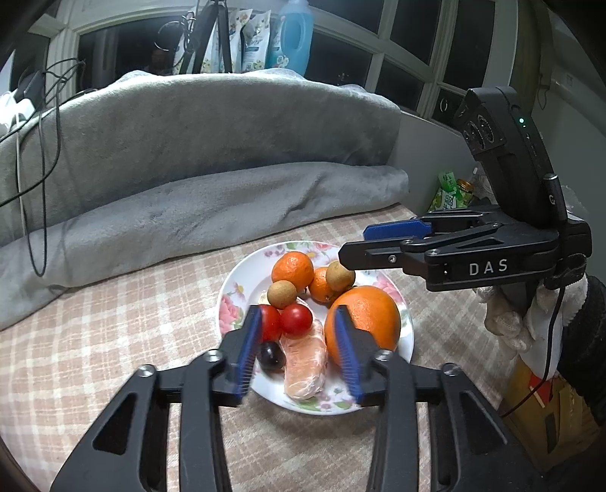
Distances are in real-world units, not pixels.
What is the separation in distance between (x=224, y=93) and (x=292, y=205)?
17.5cm

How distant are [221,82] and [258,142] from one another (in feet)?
0.319

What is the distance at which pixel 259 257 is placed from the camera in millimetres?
236

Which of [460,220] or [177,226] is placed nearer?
[460,220]

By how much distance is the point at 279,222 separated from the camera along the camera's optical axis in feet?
1.014

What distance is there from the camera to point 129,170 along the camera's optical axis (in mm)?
202

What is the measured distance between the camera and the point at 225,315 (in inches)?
7.09

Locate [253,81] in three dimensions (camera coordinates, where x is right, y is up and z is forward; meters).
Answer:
(-0.053, 0.200, 0.218)

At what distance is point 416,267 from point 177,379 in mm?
122

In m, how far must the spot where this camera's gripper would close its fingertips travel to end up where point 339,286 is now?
0.073

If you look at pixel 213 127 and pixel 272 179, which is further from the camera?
pixel 272 179

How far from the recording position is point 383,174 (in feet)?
1.335

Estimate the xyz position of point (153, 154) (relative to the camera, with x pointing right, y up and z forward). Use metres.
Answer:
(-0.164, 0.109, 0.211)

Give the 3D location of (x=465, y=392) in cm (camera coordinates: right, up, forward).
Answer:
(5.4, -4.6, 5.0)

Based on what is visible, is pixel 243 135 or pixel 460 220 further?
pixel 243 135

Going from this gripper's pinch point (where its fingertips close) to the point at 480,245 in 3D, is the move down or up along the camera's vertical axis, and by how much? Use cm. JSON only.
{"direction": "up", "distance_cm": 3.7}

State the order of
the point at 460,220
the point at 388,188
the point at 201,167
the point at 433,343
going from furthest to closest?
1. the point at 388,188
2. the point at 201,167
3. the point at 433,343
4. the point at 460,220

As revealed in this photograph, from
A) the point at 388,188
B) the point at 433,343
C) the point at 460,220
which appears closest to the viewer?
the point at 460,220

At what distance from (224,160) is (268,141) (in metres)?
0.064

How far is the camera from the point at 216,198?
263mm

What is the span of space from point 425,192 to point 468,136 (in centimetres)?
58.8

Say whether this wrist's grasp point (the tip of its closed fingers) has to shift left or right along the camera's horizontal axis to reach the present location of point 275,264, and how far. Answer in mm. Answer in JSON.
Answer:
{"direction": "left", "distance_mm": 22}

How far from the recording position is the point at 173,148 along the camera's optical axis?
0.724 feet

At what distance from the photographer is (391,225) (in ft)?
0.615

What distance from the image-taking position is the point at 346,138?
0.347 meters

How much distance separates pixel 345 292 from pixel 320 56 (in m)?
1.282

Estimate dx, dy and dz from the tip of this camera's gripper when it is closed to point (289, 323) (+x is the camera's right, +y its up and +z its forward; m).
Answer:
(-0.006, -0.020, 0.041)
